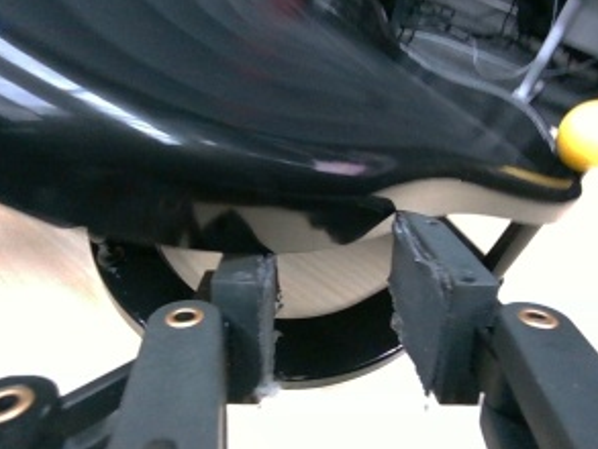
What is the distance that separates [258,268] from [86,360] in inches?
8.45

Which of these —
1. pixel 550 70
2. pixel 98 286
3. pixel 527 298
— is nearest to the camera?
pixel 98 286

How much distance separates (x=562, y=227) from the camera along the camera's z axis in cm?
36.0

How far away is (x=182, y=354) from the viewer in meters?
0.062

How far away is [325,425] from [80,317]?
0.517 feet

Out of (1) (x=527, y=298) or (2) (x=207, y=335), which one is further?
(1) (x=527, y=298)

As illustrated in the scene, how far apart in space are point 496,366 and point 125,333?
23.9cm

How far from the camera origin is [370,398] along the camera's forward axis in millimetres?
254

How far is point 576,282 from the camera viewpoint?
1.065 feet

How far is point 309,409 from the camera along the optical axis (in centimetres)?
24.7

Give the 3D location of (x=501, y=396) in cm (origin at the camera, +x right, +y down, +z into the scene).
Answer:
(3.2, 2.7, 7.0)

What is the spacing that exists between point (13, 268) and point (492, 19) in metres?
2.262

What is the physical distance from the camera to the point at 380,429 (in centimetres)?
24.4

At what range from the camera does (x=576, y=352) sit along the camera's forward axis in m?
0.062

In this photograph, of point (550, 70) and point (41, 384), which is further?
point (550, 70)

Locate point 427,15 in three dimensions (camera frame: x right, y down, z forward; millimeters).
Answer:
(582, -947, 1990)

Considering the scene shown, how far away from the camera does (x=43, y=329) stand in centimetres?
25.9

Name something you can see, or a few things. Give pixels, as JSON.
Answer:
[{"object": "base ring", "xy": [325, 350]}, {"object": "yellow ball", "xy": [594, 133]}]
